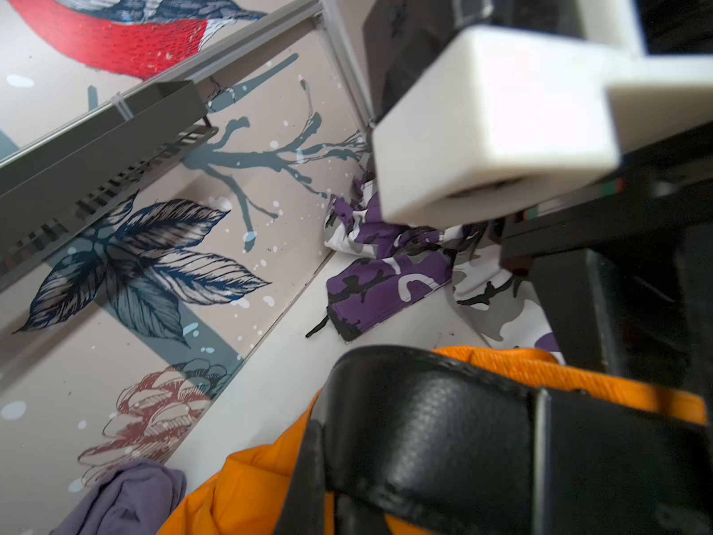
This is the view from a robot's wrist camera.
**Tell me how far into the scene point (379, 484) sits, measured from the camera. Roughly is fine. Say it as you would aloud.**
seven centimetres

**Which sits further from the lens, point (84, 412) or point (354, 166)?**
point (354, 166)

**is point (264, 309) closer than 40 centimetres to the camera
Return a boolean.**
false

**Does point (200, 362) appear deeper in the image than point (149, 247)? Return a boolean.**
true

